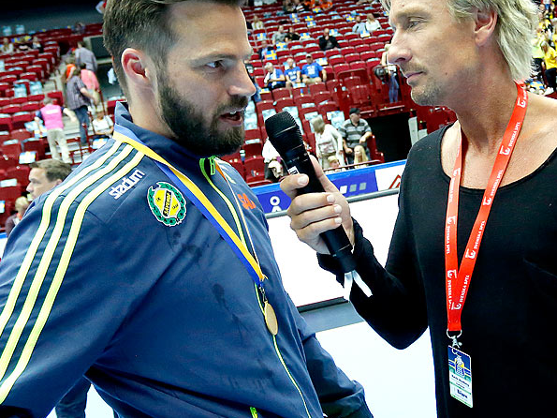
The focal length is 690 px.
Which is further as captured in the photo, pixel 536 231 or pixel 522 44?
pixel 522 44

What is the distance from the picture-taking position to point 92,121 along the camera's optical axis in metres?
13.3

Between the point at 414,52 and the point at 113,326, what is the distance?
86cm

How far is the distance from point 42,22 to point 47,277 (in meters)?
24.2

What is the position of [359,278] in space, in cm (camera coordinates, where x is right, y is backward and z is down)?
(20, -171, 17)

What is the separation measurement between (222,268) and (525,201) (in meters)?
0.62

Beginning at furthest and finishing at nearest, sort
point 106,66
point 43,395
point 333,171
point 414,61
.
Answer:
point 106,66 → point 333,171 → point 414,61 → point 43,395

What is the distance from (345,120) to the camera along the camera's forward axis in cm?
1157

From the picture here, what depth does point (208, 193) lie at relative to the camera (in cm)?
154

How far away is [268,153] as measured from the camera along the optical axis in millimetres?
10469

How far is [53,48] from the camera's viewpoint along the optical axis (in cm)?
2144

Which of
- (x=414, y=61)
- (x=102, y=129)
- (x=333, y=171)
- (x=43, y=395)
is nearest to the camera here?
(x=43, y=395)

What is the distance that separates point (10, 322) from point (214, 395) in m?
0.36

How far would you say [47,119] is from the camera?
12058 mm

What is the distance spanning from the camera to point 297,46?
1829cm

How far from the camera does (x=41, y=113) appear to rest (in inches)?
532

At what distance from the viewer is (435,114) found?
11.4 meters

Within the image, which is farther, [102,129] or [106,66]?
[106,66]

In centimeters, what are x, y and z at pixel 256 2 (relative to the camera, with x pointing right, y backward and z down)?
(-61, -2298, -672)

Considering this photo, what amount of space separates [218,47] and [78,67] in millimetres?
13051

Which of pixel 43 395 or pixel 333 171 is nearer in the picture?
pixel 43 395

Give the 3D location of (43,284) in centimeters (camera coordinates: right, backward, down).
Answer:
(-36, -121, 12)

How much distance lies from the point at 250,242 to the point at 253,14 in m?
21.3
